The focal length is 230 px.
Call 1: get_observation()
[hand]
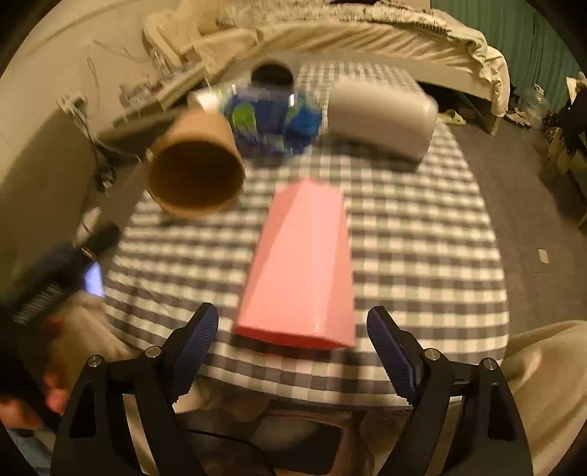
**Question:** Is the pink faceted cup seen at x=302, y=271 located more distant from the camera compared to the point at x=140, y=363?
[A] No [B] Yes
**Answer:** [B]

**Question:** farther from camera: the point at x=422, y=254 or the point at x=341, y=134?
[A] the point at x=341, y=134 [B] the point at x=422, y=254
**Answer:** [A]

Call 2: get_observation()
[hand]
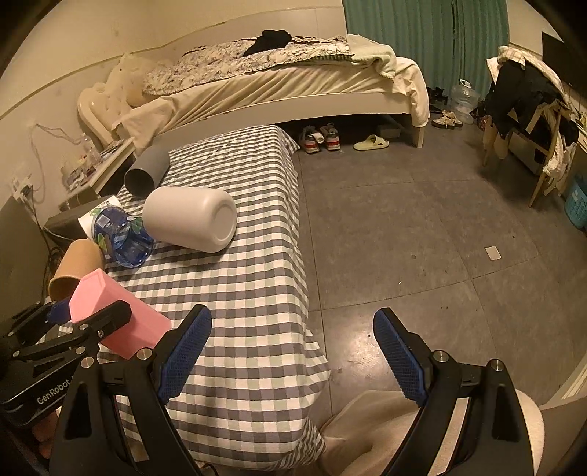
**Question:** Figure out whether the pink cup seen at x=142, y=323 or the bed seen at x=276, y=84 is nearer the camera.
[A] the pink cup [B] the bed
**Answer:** [A]

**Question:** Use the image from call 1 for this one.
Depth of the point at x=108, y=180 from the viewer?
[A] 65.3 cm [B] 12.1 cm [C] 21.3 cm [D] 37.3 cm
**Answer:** [A]

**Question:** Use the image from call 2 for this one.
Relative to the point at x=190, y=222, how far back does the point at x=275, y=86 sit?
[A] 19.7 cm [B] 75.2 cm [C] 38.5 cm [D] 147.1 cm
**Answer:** [B]

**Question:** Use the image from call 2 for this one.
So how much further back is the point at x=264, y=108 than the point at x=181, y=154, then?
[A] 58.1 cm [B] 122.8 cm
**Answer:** [A]

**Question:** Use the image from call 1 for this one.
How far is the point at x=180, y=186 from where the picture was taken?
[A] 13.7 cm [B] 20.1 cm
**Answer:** [B]

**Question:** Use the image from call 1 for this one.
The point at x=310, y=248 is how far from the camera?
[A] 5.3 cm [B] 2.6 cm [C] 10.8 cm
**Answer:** [C]

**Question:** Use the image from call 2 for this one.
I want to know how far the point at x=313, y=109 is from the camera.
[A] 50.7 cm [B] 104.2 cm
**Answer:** [B]

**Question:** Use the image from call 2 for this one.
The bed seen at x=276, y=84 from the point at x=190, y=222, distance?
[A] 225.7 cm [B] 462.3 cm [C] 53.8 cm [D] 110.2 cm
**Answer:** [D]

